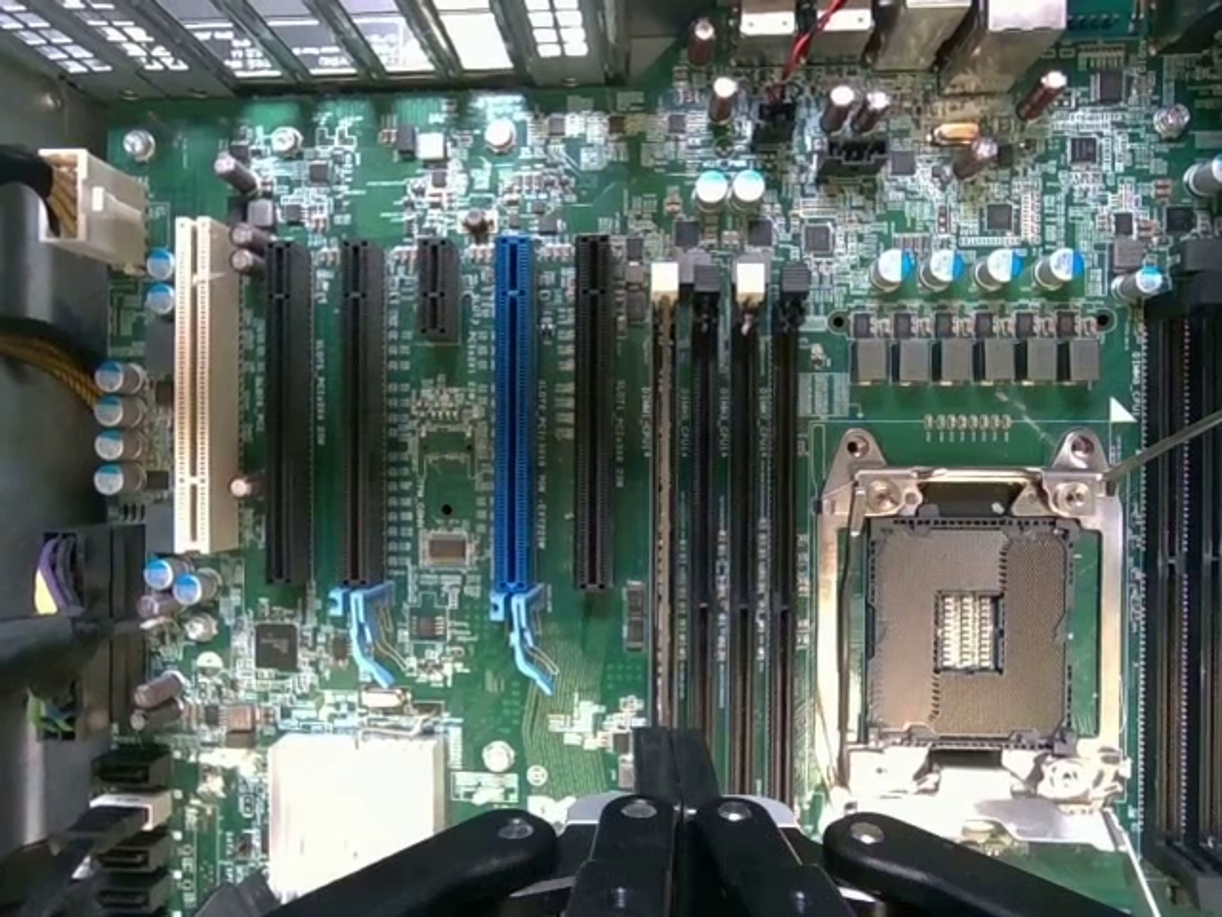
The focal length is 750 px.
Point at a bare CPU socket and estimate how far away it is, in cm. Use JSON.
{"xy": [969, 633], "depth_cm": 19.2}
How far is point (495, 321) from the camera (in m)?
0.192
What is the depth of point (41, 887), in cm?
17.8
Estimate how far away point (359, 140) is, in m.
0.202
